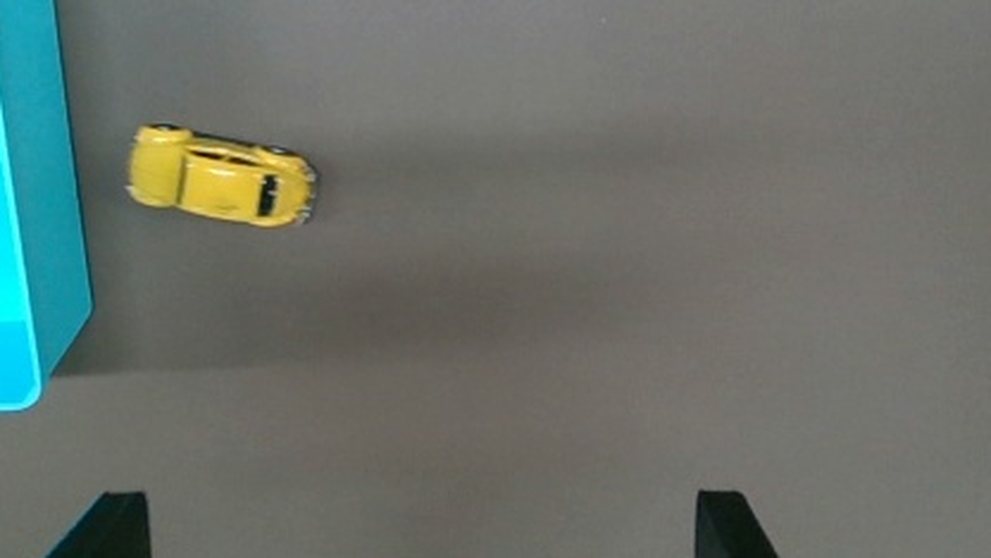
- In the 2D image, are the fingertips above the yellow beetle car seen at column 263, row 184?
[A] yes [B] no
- B
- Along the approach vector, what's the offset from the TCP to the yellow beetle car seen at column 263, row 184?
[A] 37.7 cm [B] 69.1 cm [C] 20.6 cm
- A
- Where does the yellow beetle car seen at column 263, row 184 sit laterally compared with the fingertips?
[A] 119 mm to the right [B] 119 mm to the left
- B
